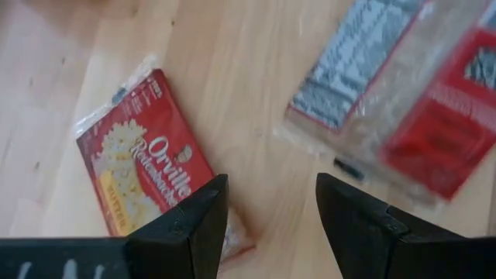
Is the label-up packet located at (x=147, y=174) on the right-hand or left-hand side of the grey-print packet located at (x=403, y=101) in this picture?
left
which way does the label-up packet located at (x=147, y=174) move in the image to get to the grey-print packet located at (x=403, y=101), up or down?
up
